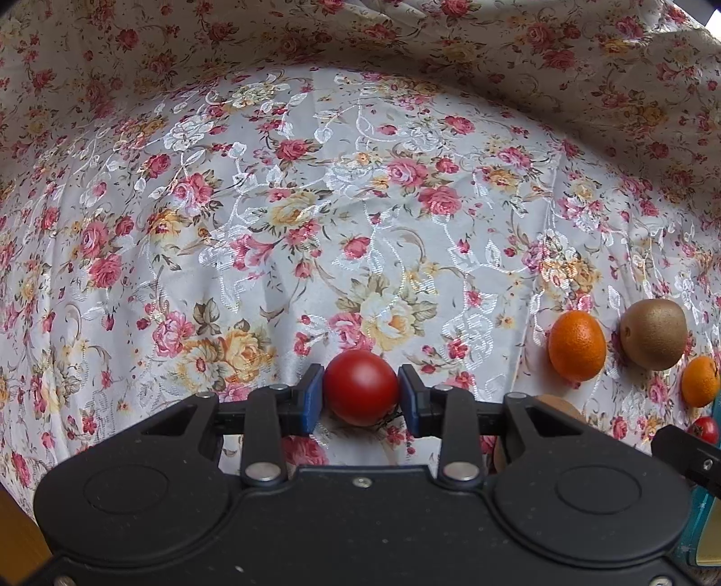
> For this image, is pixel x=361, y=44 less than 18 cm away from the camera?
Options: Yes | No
No
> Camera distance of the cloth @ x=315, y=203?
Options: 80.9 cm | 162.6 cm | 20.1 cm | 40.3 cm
20.1 cm
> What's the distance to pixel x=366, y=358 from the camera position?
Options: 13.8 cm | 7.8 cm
13.8 cm
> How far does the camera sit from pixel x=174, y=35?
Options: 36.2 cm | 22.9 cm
22.9 cm
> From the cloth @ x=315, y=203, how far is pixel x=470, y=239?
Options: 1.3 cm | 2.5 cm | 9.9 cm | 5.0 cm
9.9 cm
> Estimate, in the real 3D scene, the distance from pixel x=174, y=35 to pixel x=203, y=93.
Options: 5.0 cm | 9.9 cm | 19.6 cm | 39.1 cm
9.9 cm
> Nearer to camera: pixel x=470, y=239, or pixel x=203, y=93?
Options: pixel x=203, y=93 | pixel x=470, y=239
pixel x=470, y=239
